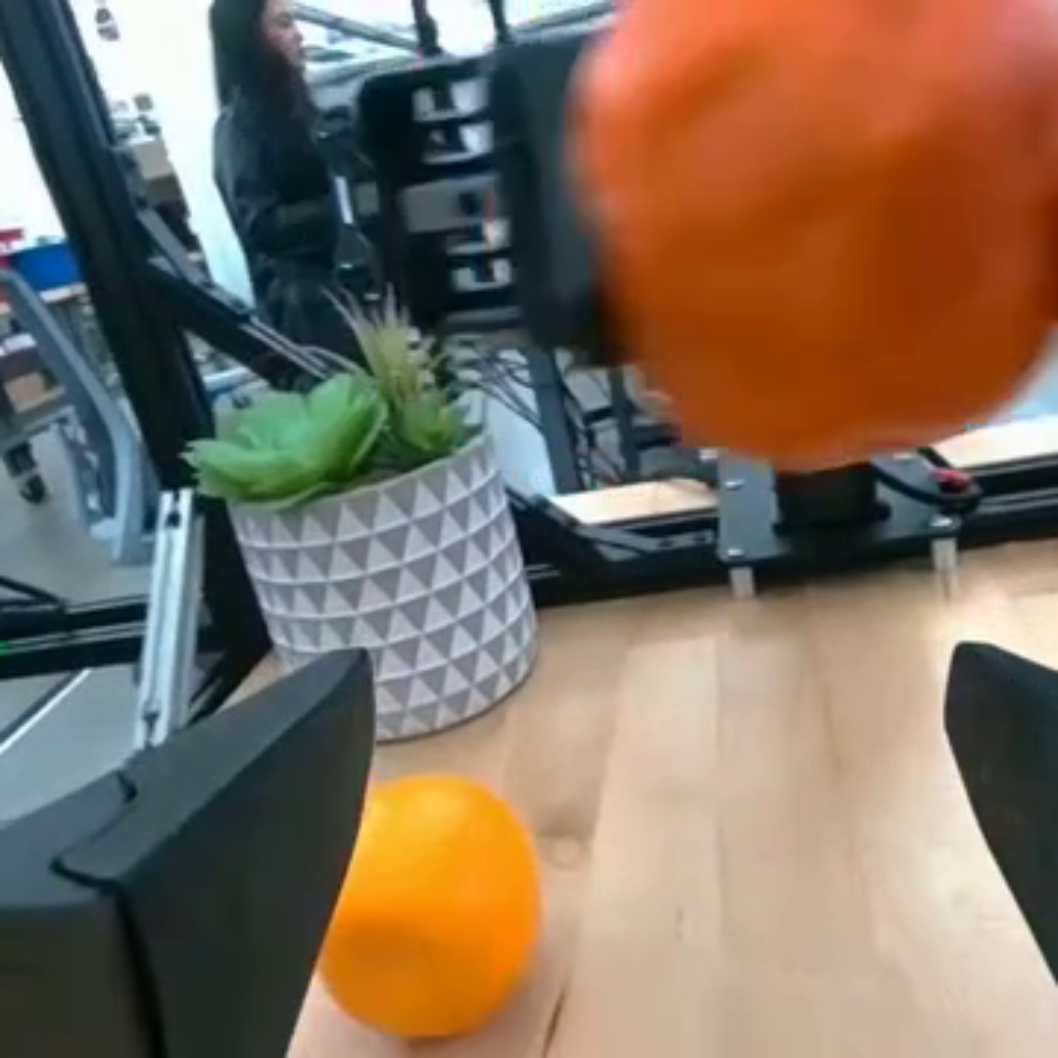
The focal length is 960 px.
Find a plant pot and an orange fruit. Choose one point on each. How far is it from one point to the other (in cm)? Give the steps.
Plant pot: at (383, 562), depth ≈ 41.9 cm
Orange fruit: at (839, 151), depth ≈ 11.4 cm
Gap in the image plane ≈ 13.4 cm
Depth gap = 41.9 - 11.4 = 30.5 cm
Straight-line distance = √(gap in the image plane² + depth gap²) = √(13.4² + 30.5²) = 33.3 cm
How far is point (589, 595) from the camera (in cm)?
54.9
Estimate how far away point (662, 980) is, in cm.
29.4
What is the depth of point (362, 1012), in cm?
28.0
